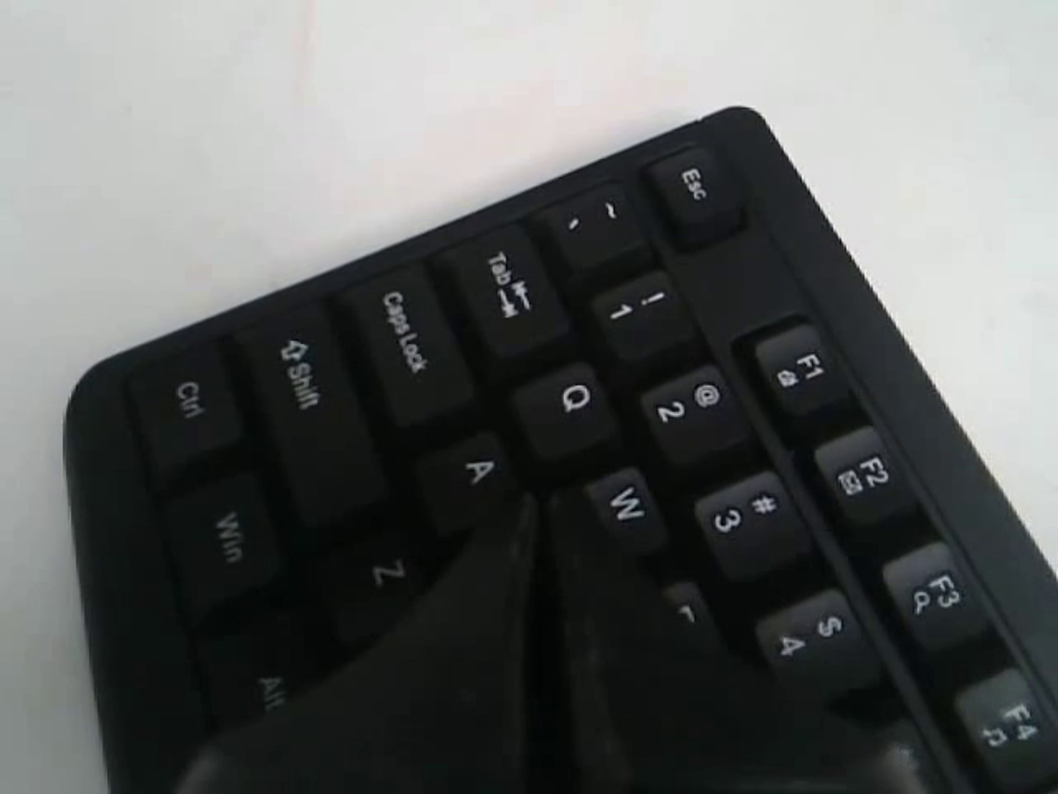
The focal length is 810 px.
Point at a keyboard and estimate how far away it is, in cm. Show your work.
Location: (652, 334)
Opposite edges: (66, 451), (972, 451)
Span in pixels = 972 - 66 = 906 px
Physical span ≈ 15.0 cm
Depth = focal length · physical span / span in pixels = 810 · 15.0 / 906 = 13.4 cm
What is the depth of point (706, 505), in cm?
12.7
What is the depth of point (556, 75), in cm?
18.3
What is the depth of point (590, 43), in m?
0.19
